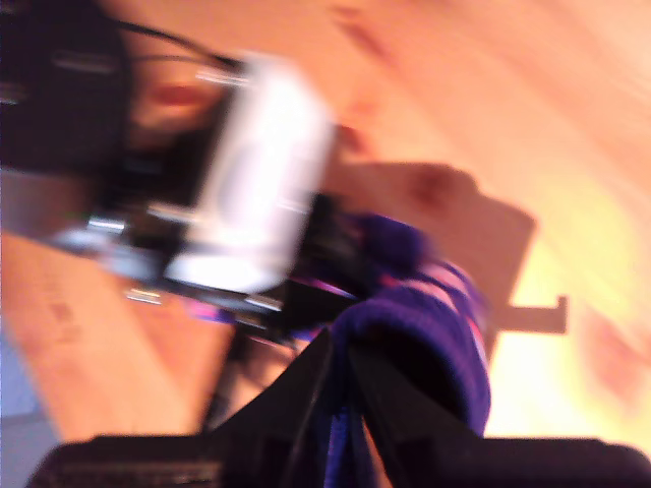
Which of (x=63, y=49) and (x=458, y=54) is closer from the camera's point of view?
(x=63, y=49)

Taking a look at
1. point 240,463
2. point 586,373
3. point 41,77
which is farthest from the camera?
point 586,373

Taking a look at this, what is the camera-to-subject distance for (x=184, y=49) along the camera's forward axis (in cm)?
33.4

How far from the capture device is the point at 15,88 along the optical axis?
0.119m

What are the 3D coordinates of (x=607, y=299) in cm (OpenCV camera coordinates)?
(15.0, 3.0, 25.3)

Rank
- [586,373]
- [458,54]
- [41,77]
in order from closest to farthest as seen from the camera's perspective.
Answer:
1. [41,77]
2. [586,373]
3. [458,54]

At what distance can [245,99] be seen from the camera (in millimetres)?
138

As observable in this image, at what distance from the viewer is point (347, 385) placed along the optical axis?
11.7 cm

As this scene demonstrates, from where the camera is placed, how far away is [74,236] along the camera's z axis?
0.584 ft

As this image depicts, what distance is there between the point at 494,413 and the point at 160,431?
0.204 metres

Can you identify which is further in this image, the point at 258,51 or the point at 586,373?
the point at 258,51

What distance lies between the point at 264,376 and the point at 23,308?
0.186 meters

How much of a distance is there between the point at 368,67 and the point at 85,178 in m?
0.216

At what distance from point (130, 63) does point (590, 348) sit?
0.837 ft

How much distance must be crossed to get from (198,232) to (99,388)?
236 mm

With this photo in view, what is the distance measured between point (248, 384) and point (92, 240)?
0.144m

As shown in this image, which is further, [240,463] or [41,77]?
[41,77]

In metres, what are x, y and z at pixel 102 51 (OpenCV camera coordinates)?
(-0.065, -0.054, 0.131)

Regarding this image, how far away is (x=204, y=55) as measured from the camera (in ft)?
1.081

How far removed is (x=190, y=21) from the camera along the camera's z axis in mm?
336

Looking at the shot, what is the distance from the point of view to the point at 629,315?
0.250 m

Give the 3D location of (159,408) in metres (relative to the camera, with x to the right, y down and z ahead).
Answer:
(-0.110, 0.105, 0.297)

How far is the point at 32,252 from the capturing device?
0.335 m
